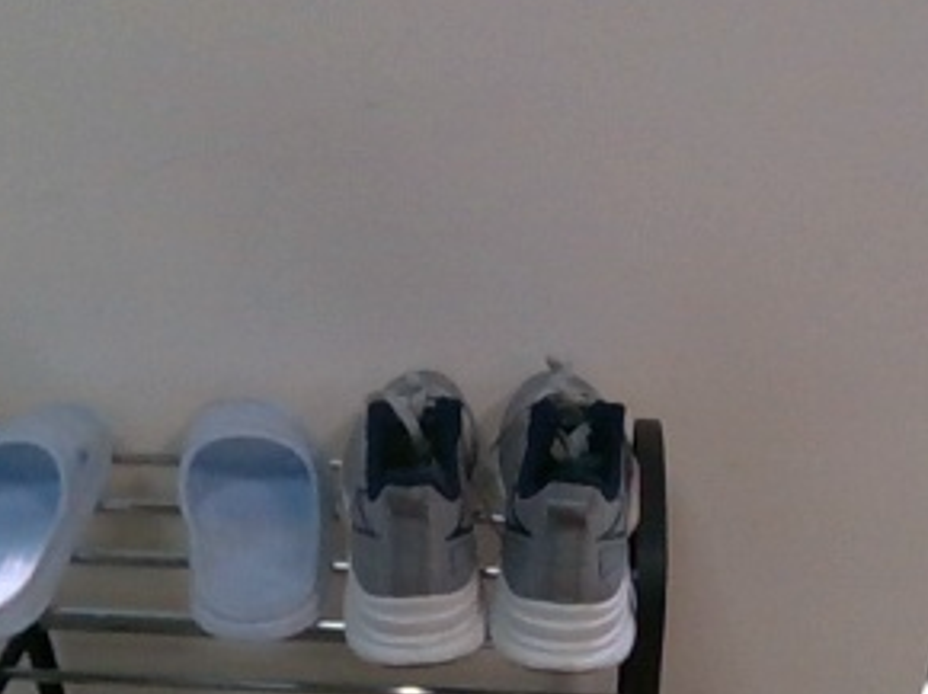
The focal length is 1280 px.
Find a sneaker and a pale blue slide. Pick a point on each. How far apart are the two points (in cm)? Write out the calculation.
Sneaker: at (411, 465), depth ~ 70.5 cm
Pale blue slide: at (17, 497), depth ~ 74.6 cm
Offset in the image plane ~ 23.4 cm
Depth offset = 74.6 - 70.5 = 4.1 cm
Straight-line distance = sqrt(offset in the image plane**2 + depth offset**2) = sqrt(23.4**2 + 4.1**2) = 23.8 cm
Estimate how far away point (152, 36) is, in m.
0.679
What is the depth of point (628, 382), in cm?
77.8
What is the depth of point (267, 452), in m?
0.799
